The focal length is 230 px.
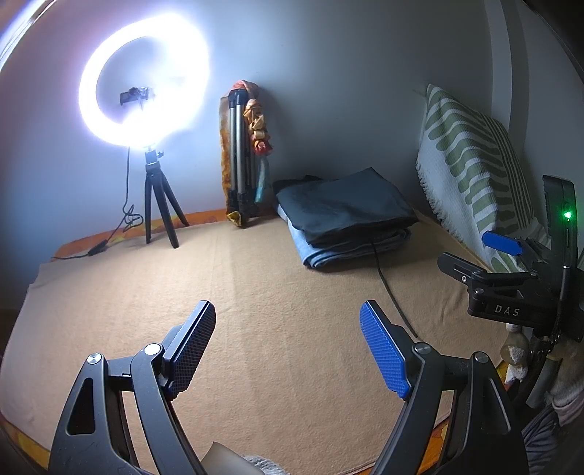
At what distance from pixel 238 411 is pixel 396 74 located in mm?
735

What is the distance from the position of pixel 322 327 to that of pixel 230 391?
135mm

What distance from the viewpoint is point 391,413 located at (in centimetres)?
16.5

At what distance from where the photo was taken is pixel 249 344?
9.40 inches

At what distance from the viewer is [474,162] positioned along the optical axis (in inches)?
15.61

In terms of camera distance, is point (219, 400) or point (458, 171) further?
point (458, 171)

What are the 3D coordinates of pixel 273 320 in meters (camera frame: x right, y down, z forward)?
(-0.021, 0.098, 0.271)

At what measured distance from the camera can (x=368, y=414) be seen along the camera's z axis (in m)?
0.168

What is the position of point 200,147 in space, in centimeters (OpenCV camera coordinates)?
(-19.6, -20.7, 43.8)

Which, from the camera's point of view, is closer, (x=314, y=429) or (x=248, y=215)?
(x=314, y=429)

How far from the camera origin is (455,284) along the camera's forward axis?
1.040ft

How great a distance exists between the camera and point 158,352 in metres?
0.066

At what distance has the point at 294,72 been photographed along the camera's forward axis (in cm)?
39.8

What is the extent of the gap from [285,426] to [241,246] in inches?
11.80

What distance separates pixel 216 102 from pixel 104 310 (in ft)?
1.461

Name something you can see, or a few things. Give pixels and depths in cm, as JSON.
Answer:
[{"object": "green-and-white patterned cushion", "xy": [471, 172], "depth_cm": 41.1}, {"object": "dark drawstring", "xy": [388, 290], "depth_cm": 31.4}, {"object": "small tripod", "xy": [157, 188], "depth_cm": 34.6}]

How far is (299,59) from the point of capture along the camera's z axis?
380 mm

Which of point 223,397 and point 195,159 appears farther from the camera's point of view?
point 195,159
